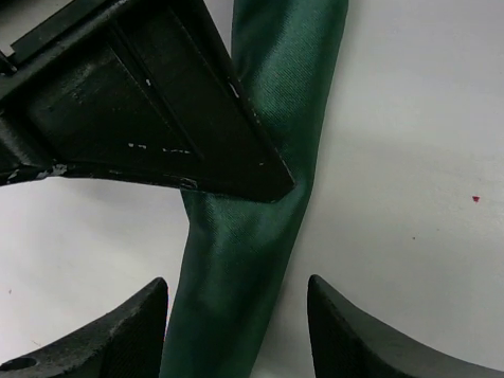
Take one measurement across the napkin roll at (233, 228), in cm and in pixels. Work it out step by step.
Actual size ≈ 4.3 cm
Opposite edges: (189, 217), (293, 243)
Size in pixels = √((293 − 189)² + (243 − 217)²) = 107 px
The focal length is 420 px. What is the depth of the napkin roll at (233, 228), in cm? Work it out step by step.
Distance from the camera = focal length × actual size ÷ size in pixels = 420 × 4.3 ÷ 107 = 16.9 cm
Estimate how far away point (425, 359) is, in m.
0.08
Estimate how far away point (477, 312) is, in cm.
13.4
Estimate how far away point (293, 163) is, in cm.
15.6
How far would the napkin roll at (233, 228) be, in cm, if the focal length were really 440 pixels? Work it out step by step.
Distance from the camera = focal length × actual size ÷ size in pixels = 440 × 4.3 ÷ 107 = 17.7 cm
